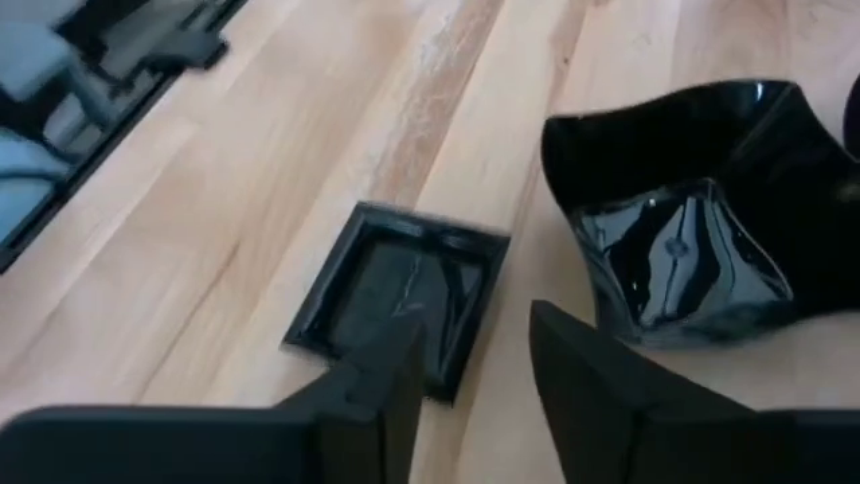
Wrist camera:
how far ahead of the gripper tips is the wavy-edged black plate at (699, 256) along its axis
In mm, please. 44mm
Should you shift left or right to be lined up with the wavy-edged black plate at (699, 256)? right
